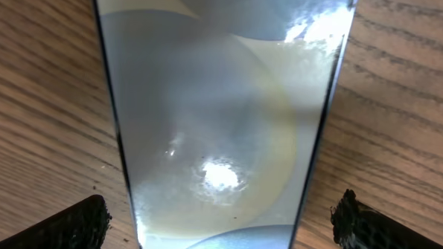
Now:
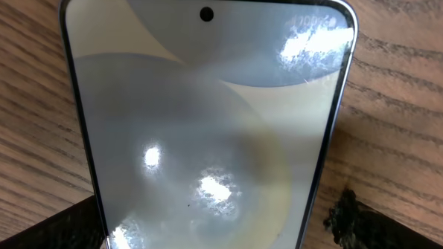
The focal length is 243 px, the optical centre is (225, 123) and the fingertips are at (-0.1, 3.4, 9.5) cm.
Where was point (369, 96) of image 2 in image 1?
[374, 54]
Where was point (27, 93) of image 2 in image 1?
[60, 52]
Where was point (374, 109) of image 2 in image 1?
[378, 68]
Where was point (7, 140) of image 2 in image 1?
[42, 97]
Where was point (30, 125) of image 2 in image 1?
[62, 83]
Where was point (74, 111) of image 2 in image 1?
[102, 69]
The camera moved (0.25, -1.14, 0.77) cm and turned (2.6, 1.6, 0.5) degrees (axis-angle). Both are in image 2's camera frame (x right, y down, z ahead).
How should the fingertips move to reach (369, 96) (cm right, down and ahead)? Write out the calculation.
Same point in image 1: (374, 54)
Lens distortion: small
Corrected for the turn = (374, 54) rotated by (-2.6, -1.6, -0.5) degrees = (363, 66)
Shift in y = 66 - 96 = -30 px
Pixels from centre = 66 - 123 = -57 px
Depth = (focal length * move down - pixels from centre * move ahead) / shift = (243 * (-1.14) - (-57) * 0.77) / (-30) = (-277.02 - (-43.89)) / (-30) = -233.13 / (-30) = 7.8 cm
Right of the camera = (x - centre x) * depth / focal length = (369 - 225) * 7.8 / 243 = 4.6 cm
Down from the camera = (y - centre y) * depth / focal length = (96 - 123) * 7.8 / 243 = -0.9 cm
Offset = (right, down, depth) - fingertips = (4.6, -0.9, 7.8) - (-0.1, 3.4, 9.5) = (4.7, -4.3, -1.7) cm
Between the fingers? no
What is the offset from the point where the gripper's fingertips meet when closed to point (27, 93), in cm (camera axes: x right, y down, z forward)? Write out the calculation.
Same point in image 1: (60, 52)
Lens distortion: small
Corrected for the turn = (60, 52) rotated by (-2.6, -1.6, -0.5) degrees = (51, 64)
Shift in y = 64 - 93 = -29 px
Pixels from centre = 64 - 123 = -59 px
Depth = (focal length * move down - pixels from centre * move ahead) / shift = (243 * (-1.14) - (-59) * 0.77) / (-29) = (-277.02 - (-45.43)) / (-29) = -231.59 / (-29) = 8.0 cm
Right of the camera = (x - centre x) * depth / focal length = (27 - 225) * 8.0 / 243 = -6.5 cm
Down from the camera = (y - centre y) * depth / focal length = (93 - 123) * 8.0 / 243 = -1.0 cm
Offset = (right, down, depth) - fingertips = (-6.5, -1.0, 8.0) - (-0.1, 3.4, 9.5) = (-6.4, -4.4, -1.5) cm
Between the fingers? no
